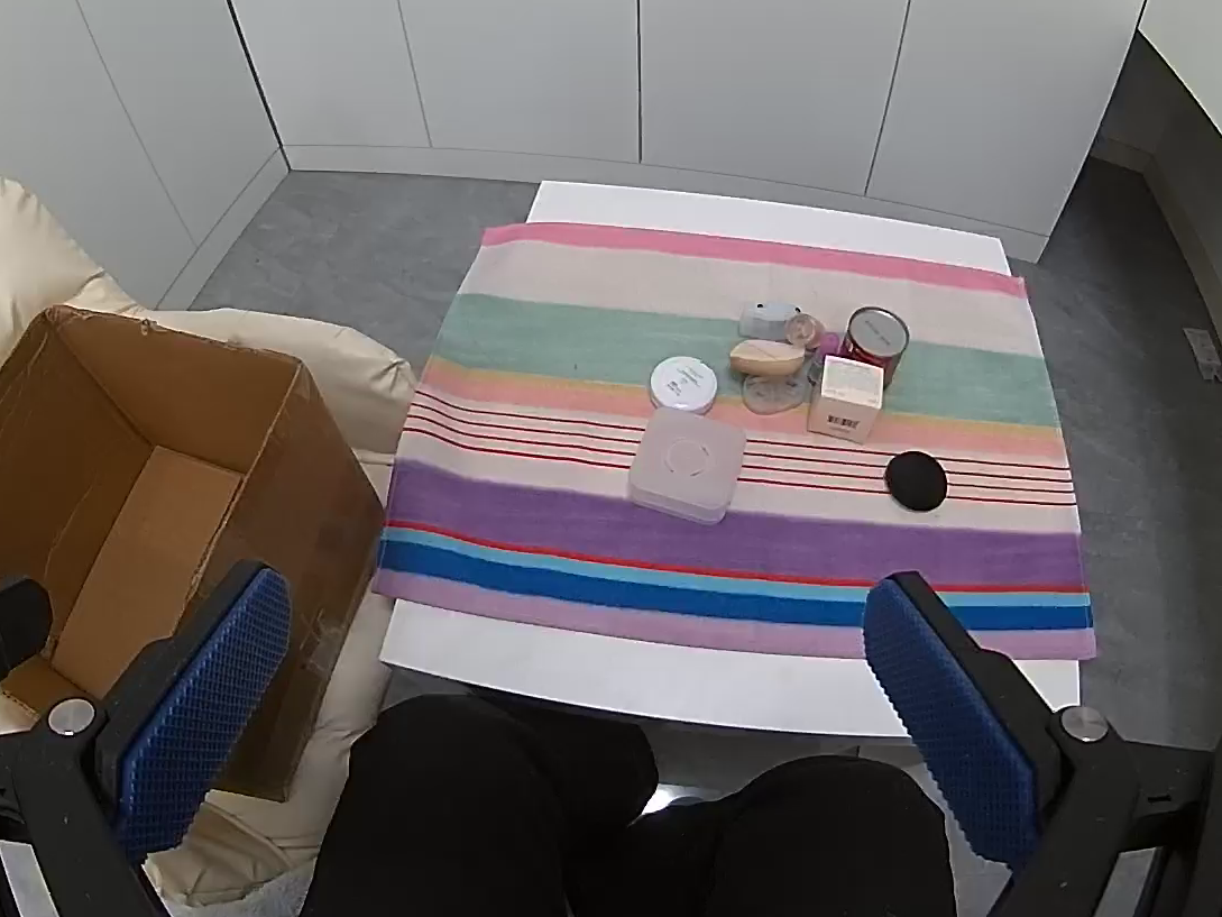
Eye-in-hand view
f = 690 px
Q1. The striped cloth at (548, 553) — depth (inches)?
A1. 20.0

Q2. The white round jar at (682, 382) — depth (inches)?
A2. 22.7

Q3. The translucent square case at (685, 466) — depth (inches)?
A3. 20.2

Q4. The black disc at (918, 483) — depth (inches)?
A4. 20.2

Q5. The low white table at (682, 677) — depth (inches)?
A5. 17.5

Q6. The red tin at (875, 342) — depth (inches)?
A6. 21.0

